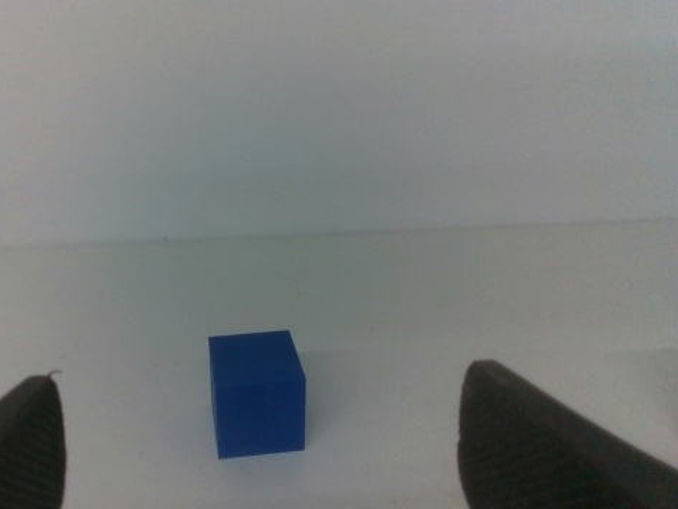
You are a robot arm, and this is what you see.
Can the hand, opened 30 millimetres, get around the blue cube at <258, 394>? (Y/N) N
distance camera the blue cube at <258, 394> 0.355 metres.
